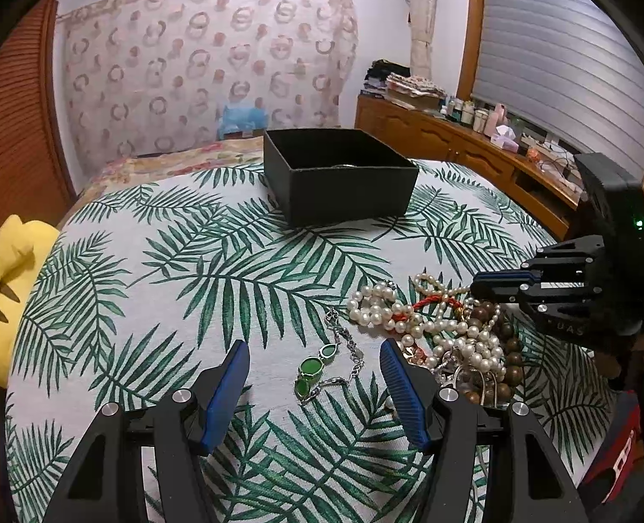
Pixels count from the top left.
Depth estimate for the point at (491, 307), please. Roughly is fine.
6 in
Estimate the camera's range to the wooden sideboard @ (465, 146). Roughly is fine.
47 in
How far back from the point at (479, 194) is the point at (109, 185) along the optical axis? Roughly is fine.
19 in
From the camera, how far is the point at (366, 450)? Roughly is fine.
4 in
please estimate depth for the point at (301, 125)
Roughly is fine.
77 in
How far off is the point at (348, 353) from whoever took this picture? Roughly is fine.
6 in
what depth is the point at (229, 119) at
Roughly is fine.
67 in
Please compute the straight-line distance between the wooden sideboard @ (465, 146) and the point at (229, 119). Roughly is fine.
64 in
